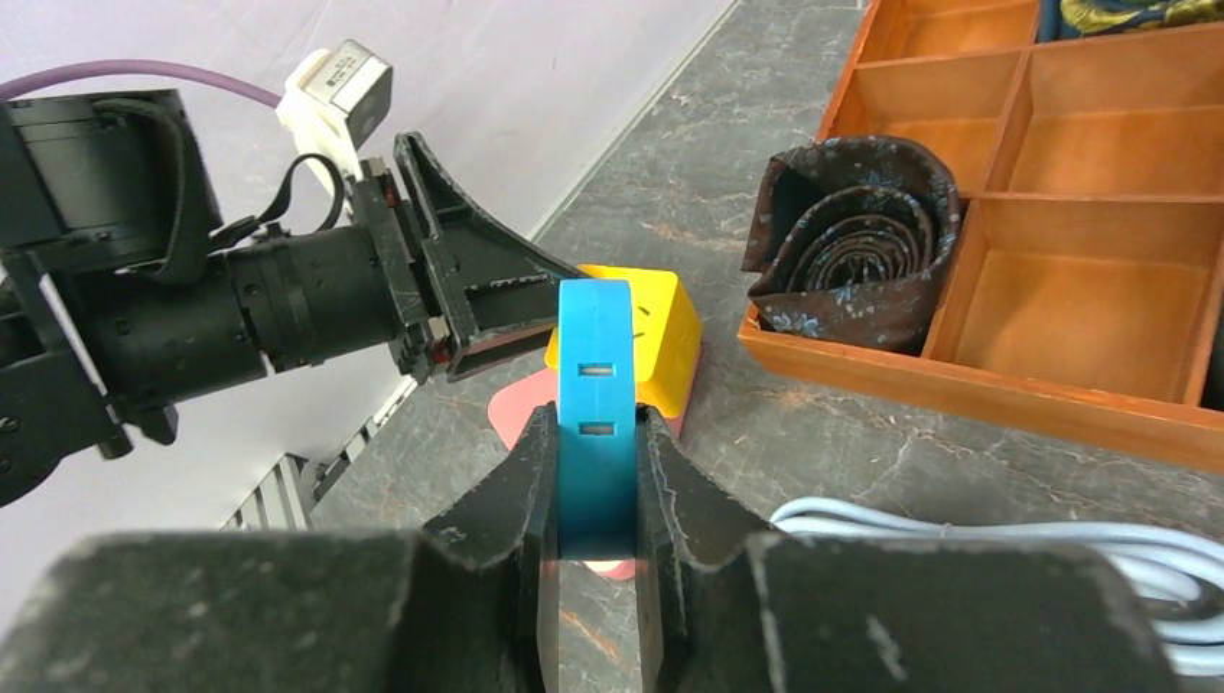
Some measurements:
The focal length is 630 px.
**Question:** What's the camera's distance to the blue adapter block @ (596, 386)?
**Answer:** About 13.0 centimeters.

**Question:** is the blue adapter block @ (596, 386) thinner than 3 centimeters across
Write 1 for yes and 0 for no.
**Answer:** 1

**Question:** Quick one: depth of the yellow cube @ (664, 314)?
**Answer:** About 30.0 centimeters.

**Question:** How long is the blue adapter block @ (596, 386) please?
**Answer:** About 6.0 centimeters.

